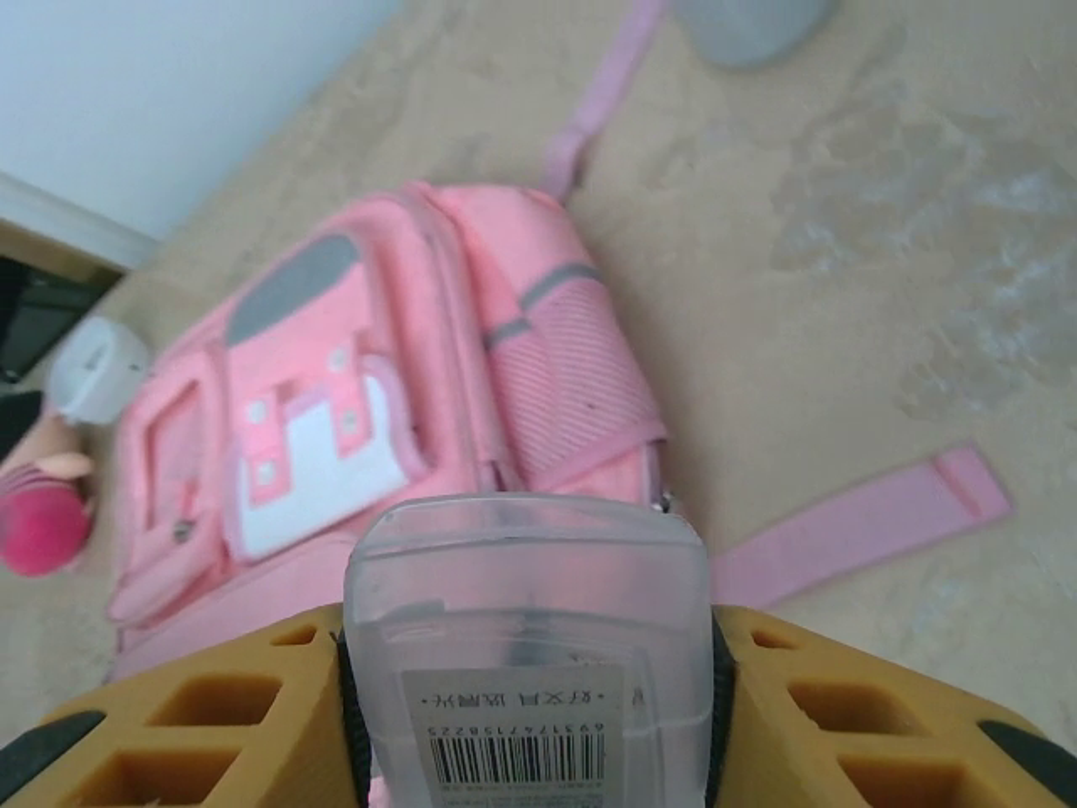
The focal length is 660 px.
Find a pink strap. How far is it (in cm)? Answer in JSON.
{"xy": [929, 500], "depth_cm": 23.1}
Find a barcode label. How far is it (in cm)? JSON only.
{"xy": [465, 761], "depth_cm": 7.6}
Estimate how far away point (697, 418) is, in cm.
28.9
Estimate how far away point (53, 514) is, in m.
0.569
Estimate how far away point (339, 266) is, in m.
0.341
